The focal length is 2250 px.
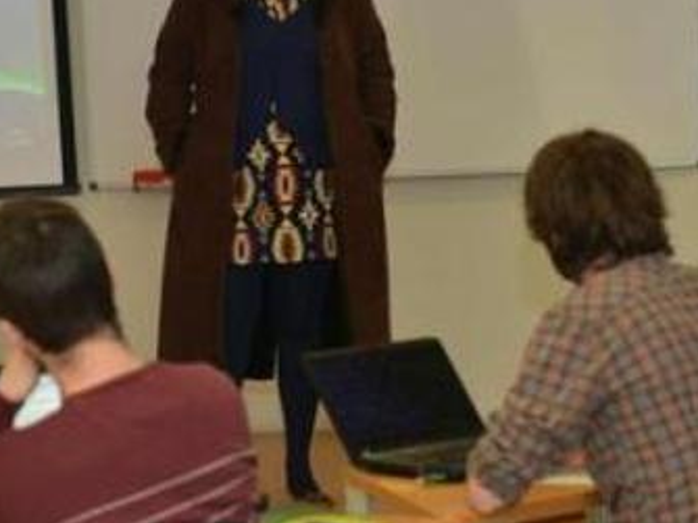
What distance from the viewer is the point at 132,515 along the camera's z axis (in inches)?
108

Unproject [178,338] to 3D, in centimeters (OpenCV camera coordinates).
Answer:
(-42, 19, 549)

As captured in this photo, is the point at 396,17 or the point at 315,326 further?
the point at 396,17

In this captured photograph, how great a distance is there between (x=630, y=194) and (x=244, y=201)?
2.20 metres

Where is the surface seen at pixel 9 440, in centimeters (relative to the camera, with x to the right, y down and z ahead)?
(-41, 22, 273)

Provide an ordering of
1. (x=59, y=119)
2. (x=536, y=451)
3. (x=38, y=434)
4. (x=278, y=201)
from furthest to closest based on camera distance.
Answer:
(x=59, y=119) > (x=278, y=201) > (x=536, y=451) > (x=38, y=434)

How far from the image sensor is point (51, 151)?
253 inches

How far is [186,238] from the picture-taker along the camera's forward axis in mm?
5435

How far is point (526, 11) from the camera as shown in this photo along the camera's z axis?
21.1ft

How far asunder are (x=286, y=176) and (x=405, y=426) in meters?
1.74

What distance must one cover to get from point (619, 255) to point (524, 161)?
320 centimetres

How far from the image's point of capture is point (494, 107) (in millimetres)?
6465

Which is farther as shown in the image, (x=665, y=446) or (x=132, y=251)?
(x=132, y=251)

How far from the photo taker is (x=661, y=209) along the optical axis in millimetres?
3367

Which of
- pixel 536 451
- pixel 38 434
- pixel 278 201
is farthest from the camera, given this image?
pixel 278 201

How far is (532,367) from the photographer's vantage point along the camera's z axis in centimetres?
326

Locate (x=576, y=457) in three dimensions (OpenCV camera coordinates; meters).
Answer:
(0.34, 0.30, 3.44)

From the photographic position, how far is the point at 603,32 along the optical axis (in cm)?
645

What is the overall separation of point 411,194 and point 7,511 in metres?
3.87

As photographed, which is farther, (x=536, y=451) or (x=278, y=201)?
(x=278, y=201)

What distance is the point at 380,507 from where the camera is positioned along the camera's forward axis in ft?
12.1

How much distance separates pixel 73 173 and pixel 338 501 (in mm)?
1396

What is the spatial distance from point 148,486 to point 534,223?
0.90 m
